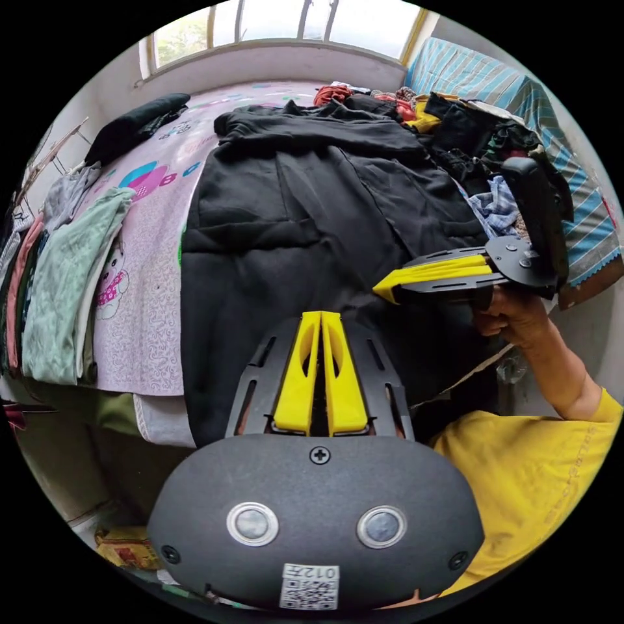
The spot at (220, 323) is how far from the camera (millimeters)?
Its depth is about 183 millimeters.
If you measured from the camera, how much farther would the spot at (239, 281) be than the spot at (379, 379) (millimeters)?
The spot at (239, 281) is farther by 122 millimeters.
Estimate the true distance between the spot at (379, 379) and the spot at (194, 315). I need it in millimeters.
That's roughly 191 millimeters.
